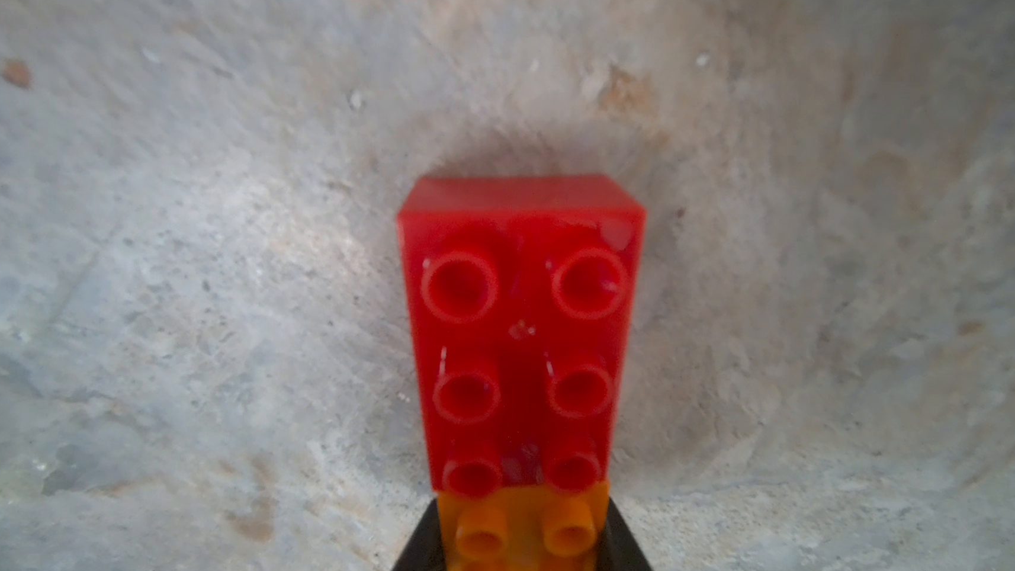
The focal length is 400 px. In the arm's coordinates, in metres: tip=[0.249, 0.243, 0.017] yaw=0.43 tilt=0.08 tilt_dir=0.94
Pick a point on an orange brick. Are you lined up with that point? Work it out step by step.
Orange brick: at (524, 545)
Where the gripper would land: (516, 514)
Offset right in the image: about 0.000 m
Offset up in the image: about 0.013 m (as if seen from straight overhead; perspective puts the point's pixel below the landing spot)
Image right, in the arm's axes = (cos(yaw), sin(yaw)) = (cos(0.43), sin(0.43)) = (0.909, 0.417)
Image up, in the arm's axes = (-sin(yaw), cos(yaw)) = (-0.417, 0.909)
Move = offset right * image right + offset up * image up = 0.000 * (0.909, 0.417) + 0.013 * (-0.417, 0.909) = (-0.005, 0.012) m
Goal = tip + move = (0.249, 0.243) + (-0.005, 0.012) = (0.244, 0.255) m
Length of the move = sqrt((-0.005)^2 + 0.012^2) = 0.013 m
Lined up (within 0.02 m)? 0.013 < 0.02, so yes
